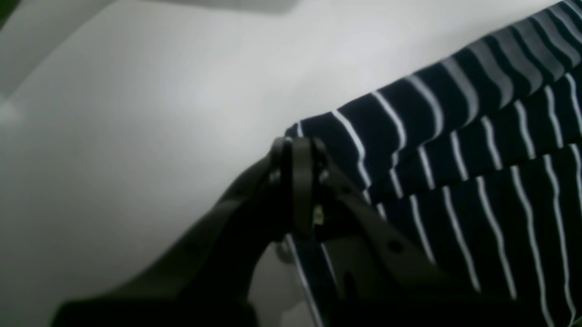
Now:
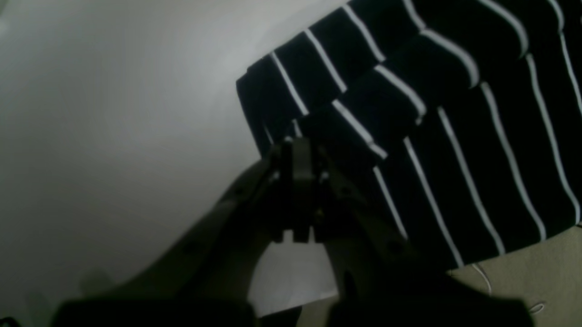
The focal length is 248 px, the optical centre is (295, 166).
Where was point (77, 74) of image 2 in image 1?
[102, 185]
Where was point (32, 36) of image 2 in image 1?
[62, 143]
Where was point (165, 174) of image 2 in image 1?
hidden
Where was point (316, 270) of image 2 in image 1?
out of view
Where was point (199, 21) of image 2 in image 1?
[233, 168]
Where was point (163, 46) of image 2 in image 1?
[196, 180]
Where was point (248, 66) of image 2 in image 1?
hidden
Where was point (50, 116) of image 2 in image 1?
[62, 216]
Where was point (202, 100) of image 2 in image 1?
hidden
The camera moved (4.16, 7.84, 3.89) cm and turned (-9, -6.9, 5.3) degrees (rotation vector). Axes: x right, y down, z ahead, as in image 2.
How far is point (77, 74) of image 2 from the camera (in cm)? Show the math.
In image 1: (102, 185)
Lens distortion: small
With the camera's turn undone = (102, 185) rotated by (9, 6.9, -5.3) degrees = (147, 161)
Parallax in y = 161 - 74 = 87 px
Pixels from centre = 161 - 166 = -5 px
Depth = (focal length * move down - pixels from centre * move ahead) / parallax = (248 * 7.84 - (-5) * 3.89) / 87 = (1944.32 - (-19.45)) / 87 = 1963.77 / 87 = 22.6 cm
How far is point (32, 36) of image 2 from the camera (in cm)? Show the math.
In image 1: (62, 143)
Lens distortion: too large to triangulate
Depth by eye ~ 22.2 cm
